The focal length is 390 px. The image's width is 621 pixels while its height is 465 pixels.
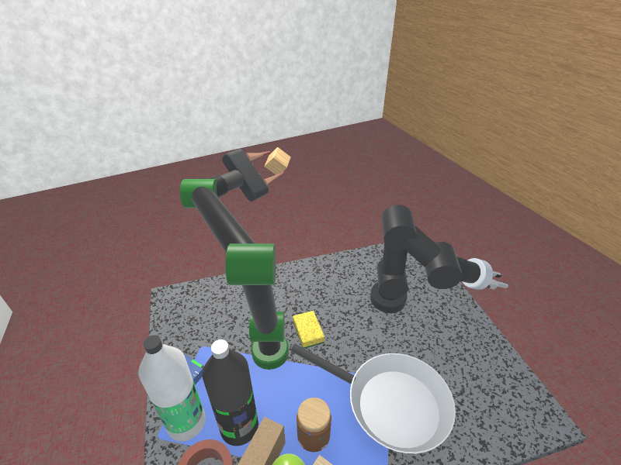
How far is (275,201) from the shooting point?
9.672 ft

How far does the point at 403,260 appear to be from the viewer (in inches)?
41.22

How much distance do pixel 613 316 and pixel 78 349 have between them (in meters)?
2.821

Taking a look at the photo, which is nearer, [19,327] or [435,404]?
[435,404]

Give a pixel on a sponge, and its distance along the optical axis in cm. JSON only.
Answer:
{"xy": [308, 329], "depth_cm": 106.4}

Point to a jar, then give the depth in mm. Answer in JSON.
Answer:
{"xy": [313, 424], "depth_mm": 786}

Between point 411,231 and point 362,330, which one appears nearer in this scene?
point 411,231

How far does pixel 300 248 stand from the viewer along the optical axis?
2.532 metres

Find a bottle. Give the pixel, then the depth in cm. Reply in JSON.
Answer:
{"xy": [230, 394], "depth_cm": 72.0}

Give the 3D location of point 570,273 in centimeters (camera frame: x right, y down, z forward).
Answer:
(158.4, 25.3, 235.4)

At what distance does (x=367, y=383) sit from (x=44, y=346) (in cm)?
179.1

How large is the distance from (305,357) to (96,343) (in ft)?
4.884

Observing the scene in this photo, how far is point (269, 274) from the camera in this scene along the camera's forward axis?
2.190ft

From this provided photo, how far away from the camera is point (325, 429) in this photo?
79.6 centimetres

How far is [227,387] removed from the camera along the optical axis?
71.0 cm

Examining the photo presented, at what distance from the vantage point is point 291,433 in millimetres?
878

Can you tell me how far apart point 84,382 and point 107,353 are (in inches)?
6.29

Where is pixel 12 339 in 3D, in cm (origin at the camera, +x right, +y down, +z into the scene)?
(-152.9, 55.1, 197.8)

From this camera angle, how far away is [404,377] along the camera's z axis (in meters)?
0.981

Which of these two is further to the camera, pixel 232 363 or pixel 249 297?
pixel 249 297

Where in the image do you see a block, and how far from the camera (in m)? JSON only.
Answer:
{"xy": [277, 161], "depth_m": 1.193}
